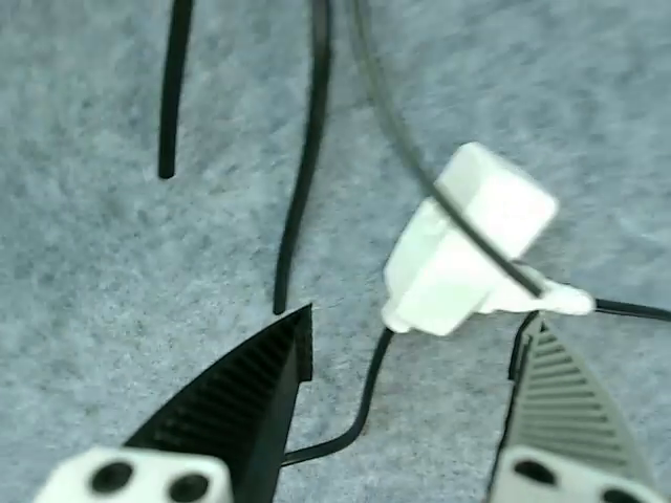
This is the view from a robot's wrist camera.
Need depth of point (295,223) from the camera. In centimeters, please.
It's roughly 14.5 centimeters from the lens.
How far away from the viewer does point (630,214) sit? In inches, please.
Depth: 5.9 inches.
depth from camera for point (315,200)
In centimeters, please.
It's 14.2 centimeters away.
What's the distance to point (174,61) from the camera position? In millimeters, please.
Its depth is about 120 millimeters.
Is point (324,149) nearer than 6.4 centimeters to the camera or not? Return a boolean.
false
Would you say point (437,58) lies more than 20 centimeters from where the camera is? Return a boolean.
false
